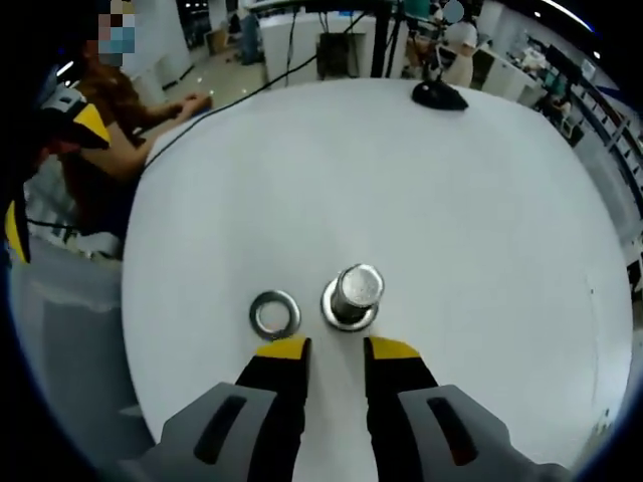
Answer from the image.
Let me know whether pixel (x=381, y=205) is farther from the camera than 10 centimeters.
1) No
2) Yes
2)
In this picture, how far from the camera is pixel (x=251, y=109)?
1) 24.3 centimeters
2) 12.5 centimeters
1)
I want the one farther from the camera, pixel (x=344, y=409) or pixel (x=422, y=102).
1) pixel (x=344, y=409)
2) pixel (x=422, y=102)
2)
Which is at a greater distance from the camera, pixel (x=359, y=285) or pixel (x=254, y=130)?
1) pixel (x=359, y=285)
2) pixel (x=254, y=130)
2)
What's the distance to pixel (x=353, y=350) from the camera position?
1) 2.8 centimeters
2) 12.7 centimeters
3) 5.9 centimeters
2)
